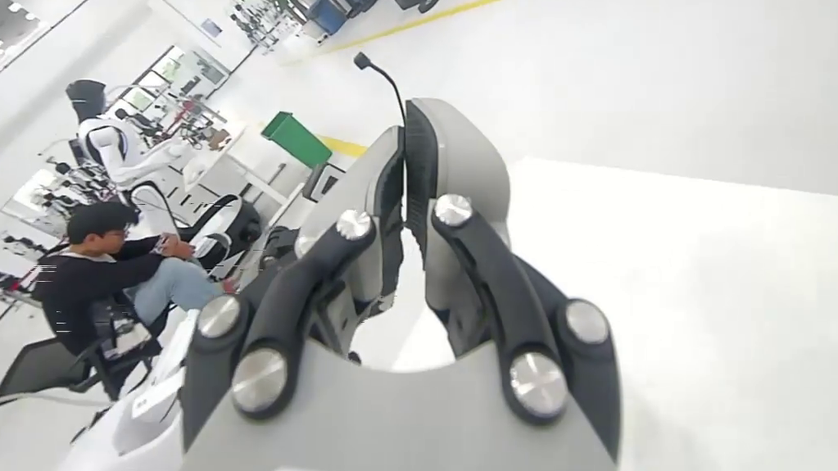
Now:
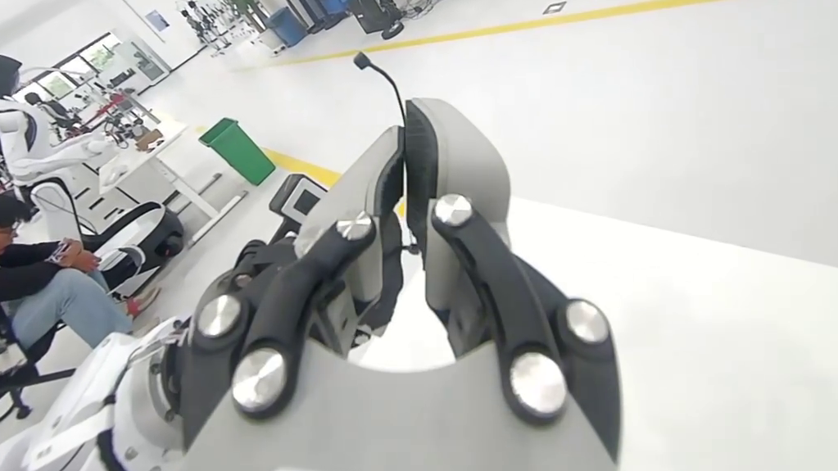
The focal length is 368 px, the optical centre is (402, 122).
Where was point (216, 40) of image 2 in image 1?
[265, 38]
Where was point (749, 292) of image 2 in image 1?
[808, 244]
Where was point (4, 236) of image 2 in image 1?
[119, 236]
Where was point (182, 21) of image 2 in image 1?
[232, 25]
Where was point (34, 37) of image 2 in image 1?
[114, 58]
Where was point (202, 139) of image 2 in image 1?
[263, 134]
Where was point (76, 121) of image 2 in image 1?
[158, 129]
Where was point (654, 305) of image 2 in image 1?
[701, 263]
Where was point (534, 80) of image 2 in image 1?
[581, 34]
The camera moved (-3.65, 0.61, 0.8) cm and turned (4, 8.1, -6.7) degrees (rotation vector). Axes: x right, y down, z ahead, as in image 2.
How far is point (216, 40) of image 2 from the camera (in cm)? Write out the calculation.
Same point in image 1: (265, 38)
Lens distortion: small
With the camera's turn undone = (265, 38) rotated by (-4, -8.1, 6.7) degrees = (215, 41)
Disparity in x = 215 - 216 = -1 px, too small to triangulate
Depth by eye ~ 626.0 cm
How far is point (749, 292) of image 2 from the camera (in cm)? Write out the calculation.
Same point in image 1: (808, 244)
Lens distortion: small
With the camera's turn undone = (808, 244) rotated by (-4, -8.1, 6.7) degrees = (701, 295)
Disparity in x = 701 - 749 = -48 px
Pixels from centre = 701 - 402 = 299 px
Depth = (focal length * move right - pixels from centre * move ahead) / disparity = (368 * (-3.65) - 299 * 0.8) / (-48) = (-1343.2 - 239.2) / (-48) = -1582.4 / (-48) = 33.0 cm
